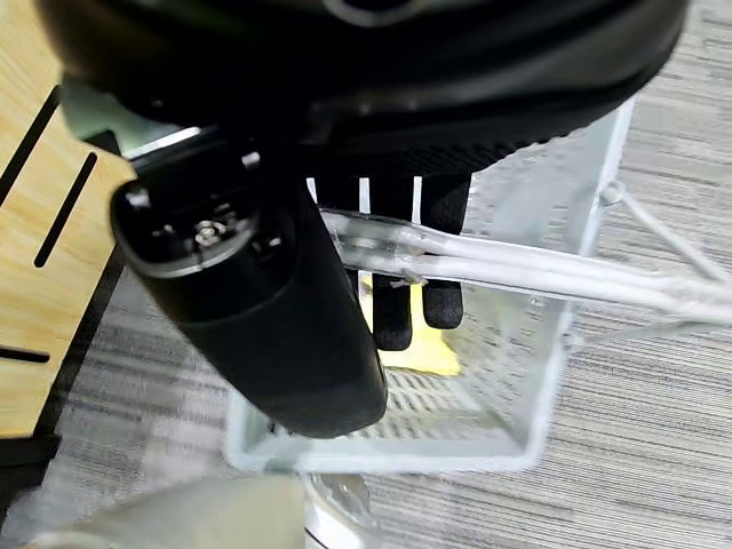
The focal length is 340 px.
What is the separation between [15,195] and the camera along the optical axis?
0.44 metres

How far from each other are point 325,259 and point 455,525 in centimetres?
62.1

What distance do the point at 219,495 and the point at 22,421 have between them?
57.0cm

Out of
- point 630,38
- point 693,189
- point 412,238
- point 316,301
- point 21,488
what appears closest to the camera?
point 630,38

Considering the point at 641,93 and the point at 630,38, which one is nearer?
the point at 630,38

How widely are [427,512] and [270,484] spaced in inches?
18.06

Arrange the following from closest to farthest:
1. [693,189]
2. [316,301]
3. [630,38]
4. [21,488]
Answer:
[630,38], [316,301], [21,488], [693,189]

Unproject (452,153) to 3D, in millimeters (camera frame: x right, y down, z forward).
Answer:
(16, -24, 63)

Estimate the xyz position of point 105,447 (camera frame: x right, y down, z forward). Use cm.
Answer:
(-42.5, 26.8, 56.9)

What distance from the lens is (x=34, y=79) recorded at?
442 millimetres

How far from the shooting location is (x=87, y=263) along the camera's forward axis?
1.872 ft

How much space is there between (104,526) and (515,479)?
0.60 m

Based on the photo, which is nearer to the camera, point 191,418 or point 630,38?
point 630,38

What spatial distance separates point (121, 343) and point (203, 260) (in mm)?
709

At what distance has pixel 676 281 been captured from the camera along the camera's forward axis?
12.8cm

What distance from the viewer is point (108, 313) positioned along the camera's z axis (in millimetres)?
638

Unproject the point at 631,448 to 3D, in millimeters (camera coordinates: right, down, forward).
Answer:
(443, 271, 569)

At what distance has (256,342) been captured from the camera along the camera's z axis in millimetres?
65

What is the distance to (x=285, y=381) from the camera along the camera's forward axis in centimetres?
7.5

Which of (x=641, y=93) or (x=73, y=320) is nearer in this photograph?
(x=73, y=320)

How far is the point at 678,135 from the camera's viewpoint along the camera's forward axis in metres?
0.76

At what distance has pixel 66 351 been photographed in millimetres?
612

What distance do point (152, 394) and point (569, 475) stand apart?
70.6cm
